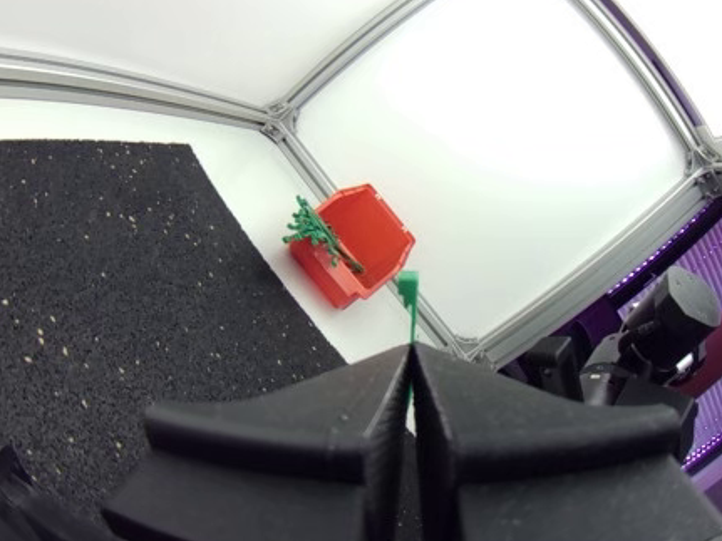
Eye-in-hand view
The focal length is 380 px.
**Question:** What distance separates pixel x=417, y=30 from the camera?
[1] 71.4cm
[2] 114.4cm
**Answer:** 1

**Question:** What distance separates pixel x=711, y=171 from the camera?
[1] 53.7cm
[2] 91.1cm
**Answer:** 1

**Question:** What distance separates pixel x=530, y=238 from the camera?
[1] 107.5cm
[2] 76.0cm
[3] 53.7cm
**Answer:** 2

